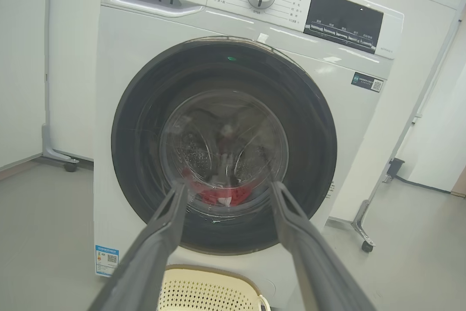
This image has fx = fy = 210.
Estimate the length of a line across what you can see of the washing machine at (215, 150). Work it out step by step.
Real size ≈ 60.3 cm
Edge pixels: (95, 147), (355, 154)
Size in pixels = √((355 − 95)² + (154 − 147)²) = 260 px
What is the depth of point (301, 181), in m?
0.485
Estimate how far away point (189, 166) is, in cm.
56.3
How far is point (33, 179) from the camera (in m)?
0.998
